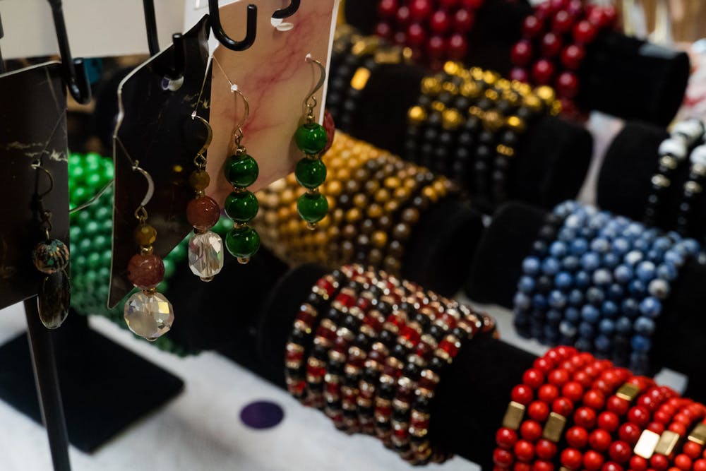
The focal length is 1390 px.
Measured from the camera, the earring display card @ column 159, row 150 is 0.34m away.
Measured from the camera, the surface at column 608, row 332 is 0.49m away.
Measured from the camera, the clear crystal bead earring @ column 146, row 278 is 0.35m away.
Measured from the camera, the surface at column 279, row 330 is 0.46m away.
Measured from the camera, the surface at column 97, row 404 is 0.51m away.
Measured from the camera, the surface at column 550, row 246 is 0.50m away.
